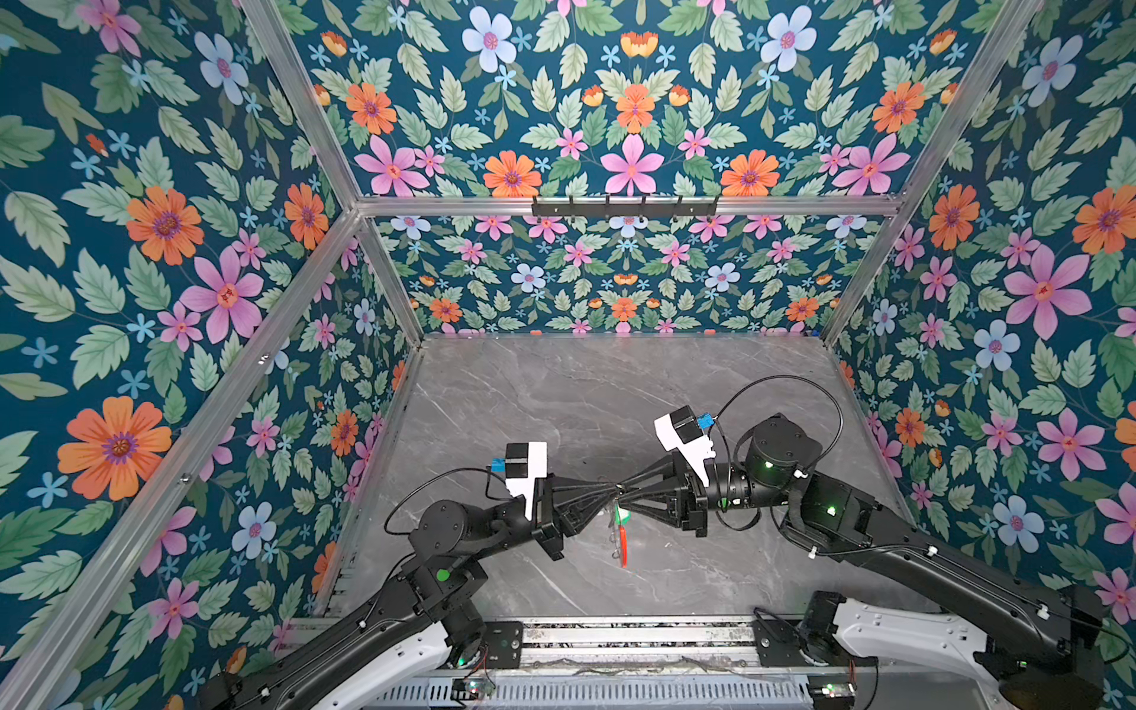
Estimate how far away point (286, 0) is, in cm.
69.4
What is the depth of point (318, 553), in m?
0.871
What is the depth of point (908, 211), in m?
0.947
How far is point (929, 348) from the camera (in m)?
0.904
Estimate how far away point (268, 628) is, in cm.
73.8
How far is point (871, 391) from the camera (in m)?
1.095
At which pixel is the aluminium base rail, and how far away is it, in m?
(585, 646), 0.769 m
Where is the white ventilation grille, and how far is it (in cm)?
(729, 692), 71.6 cm
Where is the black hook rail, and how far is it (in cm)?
(680, 210), 93.2 cm
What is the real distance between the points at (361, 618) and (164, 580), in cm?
31.4
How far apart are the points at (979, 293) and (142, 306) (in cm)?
127.8
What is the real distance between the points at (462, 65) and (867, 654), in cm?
113.0
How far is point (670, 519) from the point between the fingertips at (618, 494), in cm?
6.9
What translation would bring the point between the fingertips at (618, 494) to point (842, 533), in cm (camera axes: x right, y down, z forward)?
23.6, 2.0, -7.9
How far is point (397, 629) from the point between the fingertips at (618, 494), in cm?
29.1
